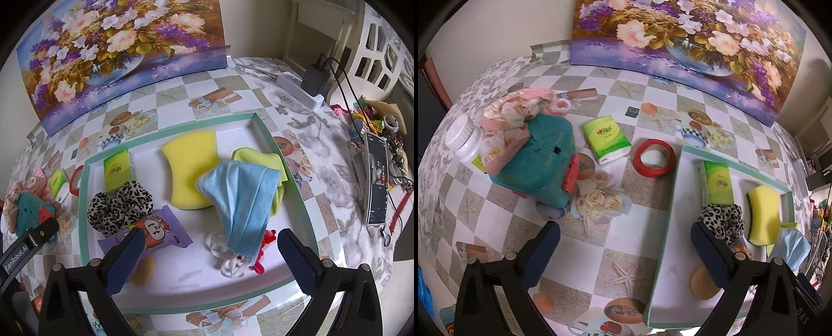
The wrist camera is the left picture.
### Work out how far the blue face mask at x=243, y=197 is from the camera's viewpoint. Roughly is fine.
That's 0.12 m.

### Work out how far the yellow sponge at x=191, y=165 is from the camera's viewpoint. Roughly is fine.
That's 0.19 m.

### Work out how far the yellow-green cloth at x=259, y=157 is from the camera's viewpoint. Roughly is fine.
That's 0.15 m.

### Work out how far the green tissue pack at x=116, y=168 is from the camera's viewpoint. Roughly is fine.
That's 0.20 m.

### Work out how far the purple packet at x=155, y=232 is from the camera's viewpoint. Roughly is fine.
That's 0.15 m.

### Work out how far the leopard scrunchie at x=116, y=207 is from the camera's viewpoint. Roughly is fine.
That's 0.18 m.

